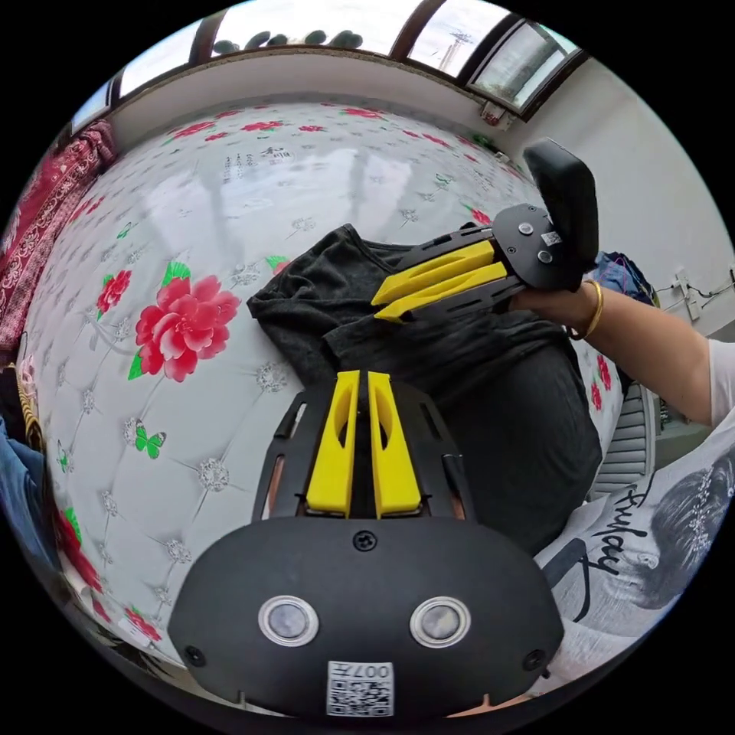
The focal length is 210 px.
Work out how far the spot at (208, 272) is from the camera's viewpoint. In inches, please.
~7.6 inches.
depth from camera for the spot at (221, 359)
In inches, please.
~7.5 inches.
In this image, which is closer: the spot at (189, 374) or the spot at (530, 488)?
The spot at (189, 374).
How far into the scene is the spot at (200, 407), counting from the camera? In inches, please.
~6.9 inches.
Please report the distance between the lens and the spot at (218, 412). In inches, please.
~7.1 inches.
